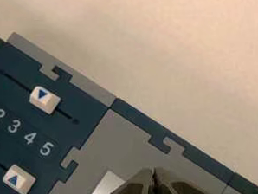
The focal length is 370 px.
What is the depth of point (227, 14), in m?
0.378
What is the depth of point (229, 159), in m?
0.338
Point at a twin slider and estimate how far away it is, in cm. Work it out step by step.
Pixel: (20, 181)
Opposite edges: (6, 171), (30, 188)
Size in pixels = √((30 − 6)² + (188 − 171)²) = 29 px
Real size ≈ 1.9 cm
Depth = focal length × real size / size in pixels = 370 × 1.9 / 29 = 24.2 cm
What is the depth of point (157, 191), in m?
0.125
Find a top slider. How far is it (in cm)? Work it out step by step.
Pixel: (46, 99)
Opposite edges: (32, 92), (55, 107)
Size in pixels = √((55 − 32)² + (107 − 92)²) = 27 px
Real size ≈ 1.9 cm
Depth = focal length × real size / size in pixels = 370 × 1.9 / 27 = 26.0 cm
